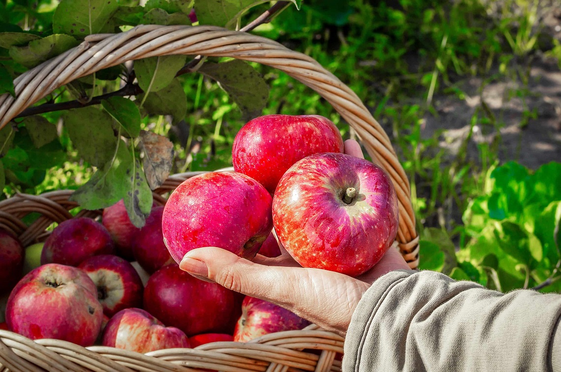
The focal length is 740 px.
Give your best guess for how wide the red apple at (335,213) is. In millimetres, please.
Approximately 72 millimetres.
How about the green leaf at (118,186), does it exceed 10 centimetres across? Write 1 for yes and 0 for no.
0
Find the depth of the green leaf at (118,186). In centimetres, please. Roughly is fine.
Depth: 56 centimetres.
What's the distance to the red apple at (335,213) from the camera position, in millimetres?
It's roughly 423 millimetres from the lens.
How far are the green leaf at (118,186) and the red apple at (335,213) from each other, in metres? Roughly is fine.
I'd say 0.20 metres.
